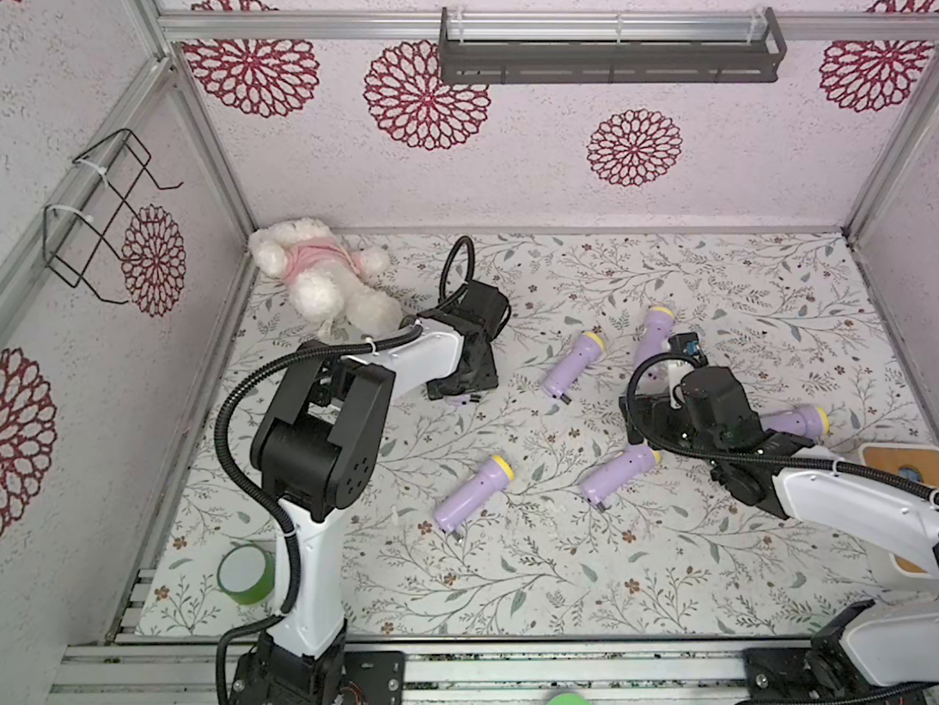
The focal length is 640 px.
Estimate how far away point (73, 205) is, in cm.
74.7
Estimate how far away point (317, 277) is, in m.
0.931
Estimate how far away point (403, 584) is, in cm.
83.1
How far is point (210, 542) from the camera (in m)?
0.866
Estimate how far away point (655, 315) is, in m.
1.076
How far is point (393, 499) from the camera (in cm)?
90.3
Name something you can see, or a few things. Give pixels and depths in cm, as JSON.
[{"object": "purple flashlight", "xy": [496, 473], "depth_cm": 88.9}]
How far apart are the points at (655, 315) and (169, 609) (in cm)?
80.7
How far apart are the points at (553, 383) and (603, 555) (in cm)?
25.9
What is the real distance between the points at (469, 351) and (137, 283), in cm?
53.0
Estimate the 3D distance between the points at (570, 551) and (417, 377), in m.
0.371
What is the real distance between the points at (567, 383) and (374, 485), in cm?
32.4
